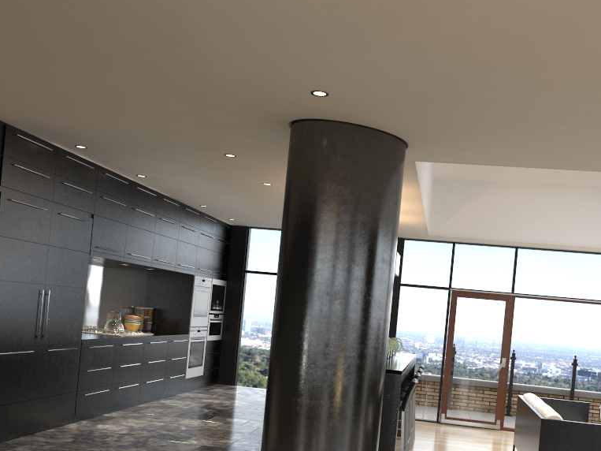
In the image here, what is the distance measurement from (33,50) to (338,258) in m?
2.07

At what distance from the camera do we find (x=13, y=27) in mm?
3530

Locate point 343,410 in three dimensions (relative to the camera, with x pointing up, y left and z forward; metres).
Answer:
(-1.19, -0.27, 4.39)

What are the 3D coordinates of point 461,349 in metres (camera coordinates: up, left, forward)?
(-1.84, -2.40, 10.15)

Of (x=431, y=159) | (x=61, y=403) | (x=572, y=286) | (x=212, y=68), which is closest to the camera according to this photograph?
(x=212, y=68)

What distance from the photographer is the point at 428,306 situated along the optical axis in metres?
10.4

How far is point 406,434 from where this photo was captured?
6.45 metres

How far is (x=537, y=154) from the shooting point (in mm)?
4846

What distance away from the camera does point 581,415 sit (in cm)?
770

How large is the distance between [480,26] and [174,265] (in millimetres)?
6542

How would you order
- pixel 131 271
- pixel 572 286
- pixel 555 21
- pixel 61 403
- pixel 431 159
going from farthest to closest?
pixel 572 286
pixel 131 271
pixel 61 403
pixel 431 159
pixel 555 21

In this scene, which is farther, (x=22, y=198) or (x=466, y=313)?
(x=466, y=313)

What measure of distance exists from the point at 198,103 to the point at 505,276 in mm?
6992

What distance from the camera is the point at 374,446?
460 centimetres

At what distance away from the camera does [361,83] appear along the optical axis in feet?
12.4

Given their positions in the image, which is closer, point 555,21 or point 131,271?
point 555,21

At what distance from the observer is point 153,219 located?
8.23m

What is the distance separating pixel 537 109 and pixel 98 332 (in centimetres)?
577

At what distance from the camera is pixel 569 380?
11529 mm

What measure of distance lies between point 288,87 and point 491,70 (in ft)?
3.74

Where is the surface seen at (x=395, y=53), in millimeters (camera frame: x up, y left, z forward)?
(787, -442, 3309)

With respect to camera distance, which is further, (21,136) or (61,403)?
(61,403)

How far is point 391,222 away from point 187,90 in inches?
61.6
